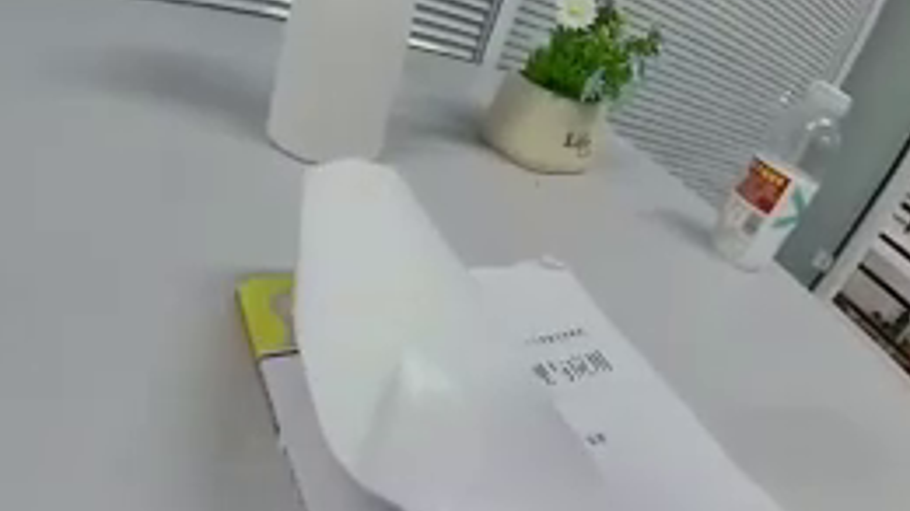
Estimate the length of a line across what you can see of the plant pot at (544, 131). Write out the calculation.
Actual span ≈ 12.4 cm
Opposite edges: (486, 107), (598, 149)
Span in the image = √((598 - 486)² + (149 - 107)²) = 120 px
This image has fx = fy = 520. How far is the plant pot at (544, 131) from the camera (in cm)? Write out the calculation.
Distance from the camera = focal length · actual span / span in the image = 520 · 12.4 / 120 = 53.7 cm
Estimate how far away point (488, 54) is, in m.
0.912
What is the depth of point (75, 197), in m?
0.265
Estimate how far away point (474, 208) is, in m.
0.403
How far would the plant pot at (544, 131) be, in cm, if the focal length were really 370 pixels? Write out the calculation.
Distance from the camera = focal length · actual span / span in the image = 370 · 12.4 / 120 = 38.2 cm
